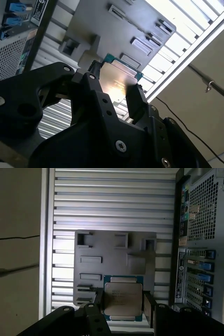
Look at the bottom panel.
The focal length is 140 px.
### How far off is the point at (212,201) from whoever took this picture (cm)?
23.2

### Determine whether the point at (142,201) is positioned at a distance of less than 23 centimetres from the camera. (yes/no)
No.

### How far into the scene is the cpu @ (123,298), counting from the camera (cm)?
15.6

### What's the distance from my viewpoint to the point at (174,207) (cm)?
35.9

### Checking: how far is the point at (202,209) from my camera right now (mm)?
261

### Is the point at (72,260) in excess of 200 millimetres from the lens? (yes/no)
Yes.

